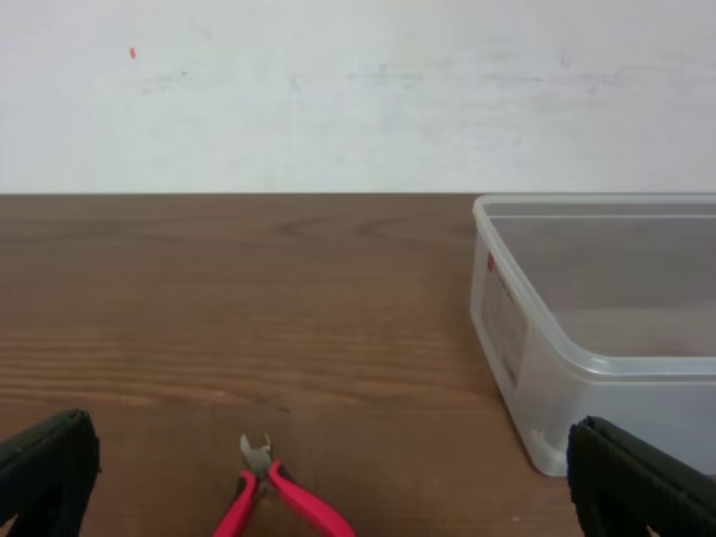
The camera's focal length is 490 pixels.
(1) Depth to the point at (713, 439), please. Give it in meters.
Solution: 0.259 meters.
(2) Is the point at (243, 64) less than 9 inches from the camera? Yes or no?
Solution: No.
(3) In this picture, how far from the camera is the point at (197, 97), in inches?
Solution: 21.0 inches.
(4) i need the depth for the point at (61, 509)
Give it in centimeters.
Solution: 8.2 centimeters.
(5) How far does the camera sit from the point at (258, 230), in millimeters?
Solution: 525 millimeters.
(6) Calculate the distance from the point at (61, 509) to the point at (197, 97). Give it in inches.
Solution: 20.7 inches.
